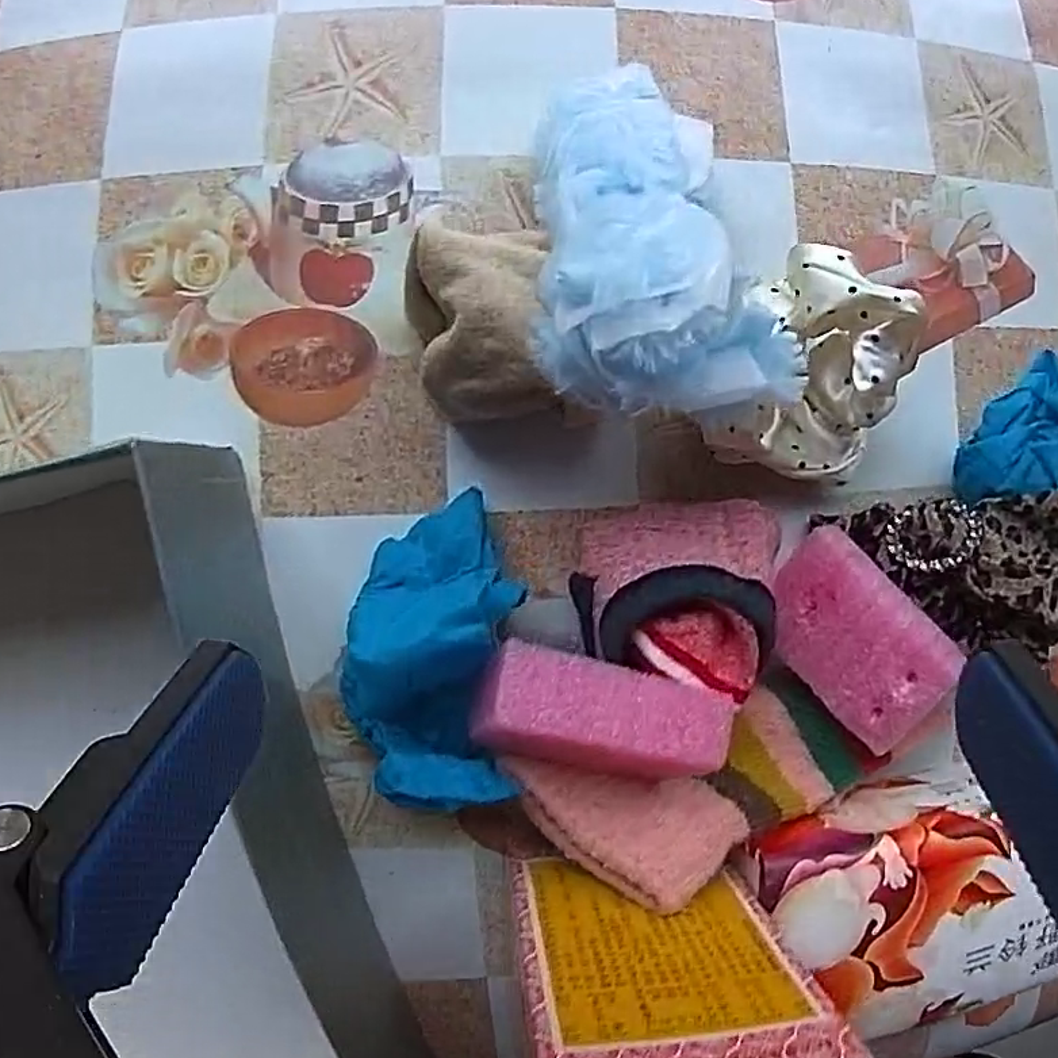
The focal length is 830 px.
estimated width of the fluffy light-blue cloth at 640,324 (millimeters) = 54
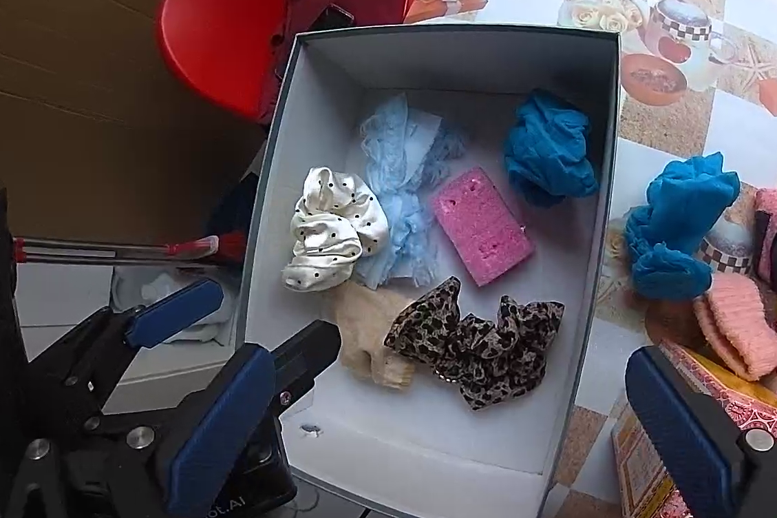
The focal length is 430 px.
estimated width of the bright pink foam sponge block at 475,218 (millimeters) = 44
